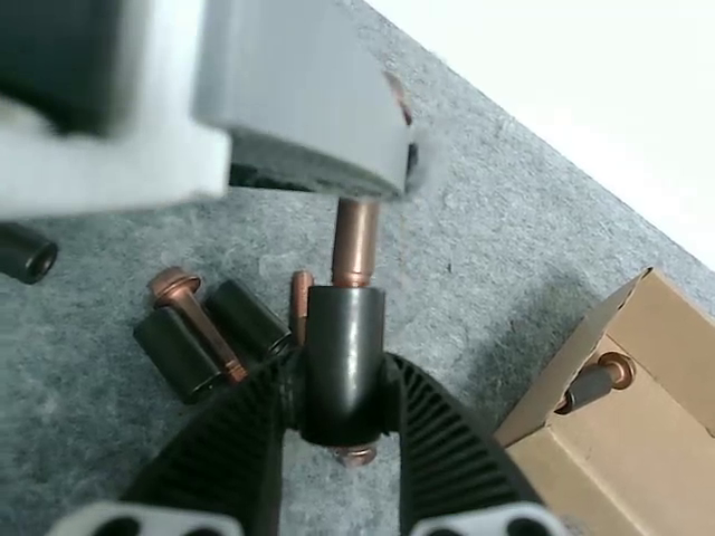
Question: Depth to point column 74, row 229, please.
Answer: 8.0 in

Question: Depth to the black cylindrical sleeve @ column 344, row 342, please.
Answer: 4.5 in

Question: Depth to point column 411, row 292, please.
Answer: 10.1 in

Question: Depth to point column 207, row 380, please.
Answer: 6.8 in

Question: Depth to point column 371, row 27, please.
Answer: 16.6 in

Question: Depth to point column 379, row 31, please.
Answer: 16.7 in

